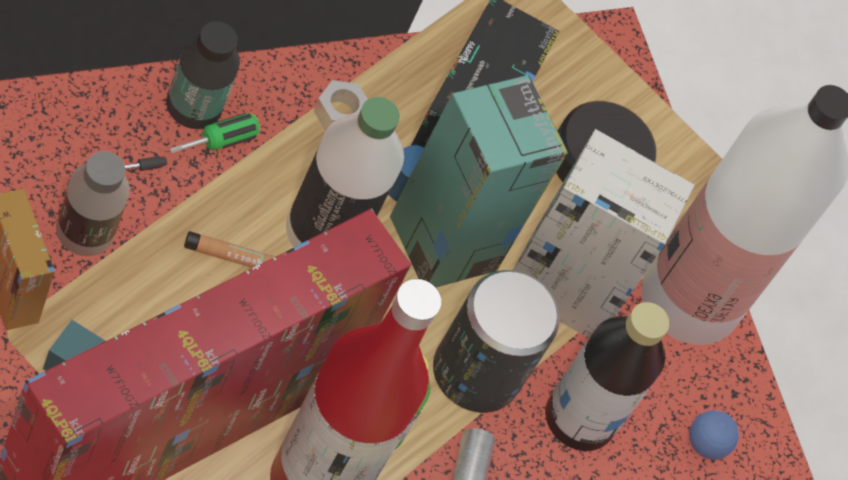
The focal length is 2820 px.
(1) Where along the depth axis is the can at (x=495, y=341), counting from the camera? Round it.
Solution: 7 ft.
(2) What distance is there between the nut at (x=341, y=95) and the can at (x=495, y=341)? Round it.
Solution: 1 ft.
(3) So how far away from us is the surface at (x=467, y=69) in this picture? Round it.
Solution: 8 ft.
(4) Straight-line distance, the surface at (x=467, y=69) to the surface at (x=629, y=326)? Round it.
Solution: 1 ft.
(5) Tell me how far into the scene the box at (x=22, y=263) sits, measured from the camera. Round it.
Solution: 7 ft.
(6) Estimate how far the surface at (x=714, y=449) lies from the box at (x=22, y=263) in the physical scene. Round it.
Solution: 2 ft.
